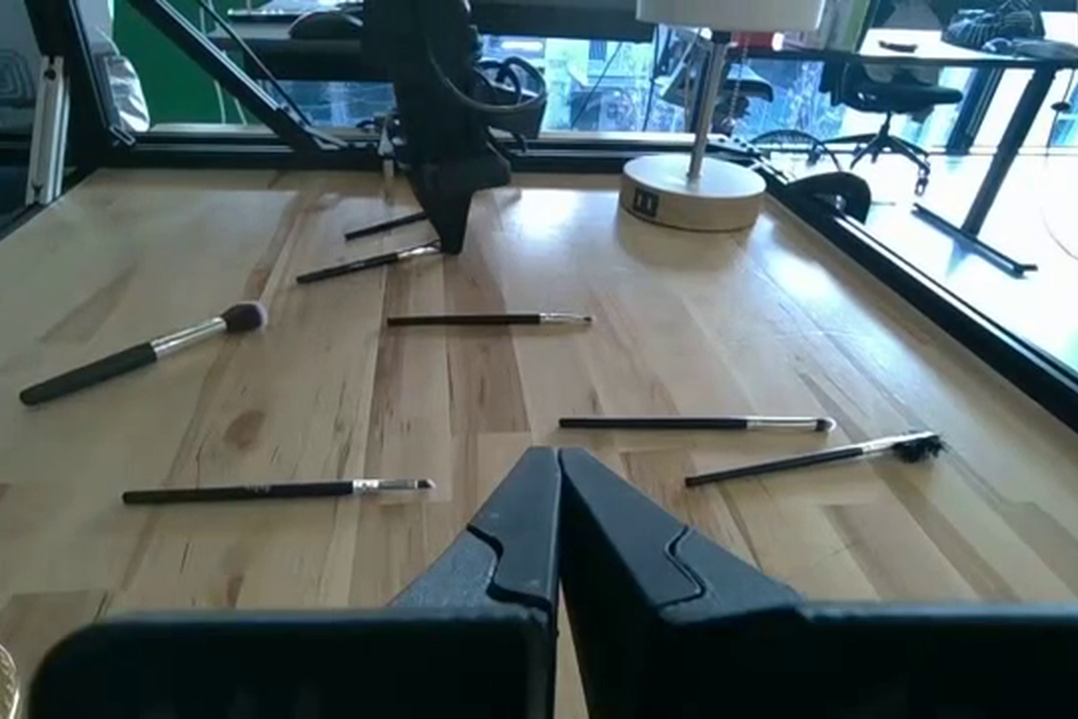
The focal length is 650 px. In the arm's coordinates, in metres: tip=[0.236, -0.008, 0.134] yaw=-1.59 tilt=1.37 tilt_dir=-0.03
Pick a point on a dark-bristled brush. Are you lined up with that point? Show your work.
Dark-bristled brush: at (244, 318)
Spot straight below the gripper: below the picture
Error right in the picture ≈ -0.176 m
Error up in the picture ≈ 0.289 m
Picture right, in the arm's axes = (cos(yaw), sin(yaw)) = (cos(-1.59), sin(-1.59)) = (-0.019, -1.000)
Picture up, in the arm's axes = (-sin(yaw), cos(yaw)) = (1.000, -0.019)
Move = error right × picture right + error up × picture up = -0.176 × (-0.019, -1.000) + 0.289 × (1.000, -0.019) = (0.292, 0.171) m
Target = tip + move = (0.236, -0.008) + (0.292, 0.171) = (0.528, 0.163) m
Length of the move = √(0.292² + 0.171²) = 0.338 m
Lined up (within 0.02 m)? 0.338 ≥ 0.02, so no
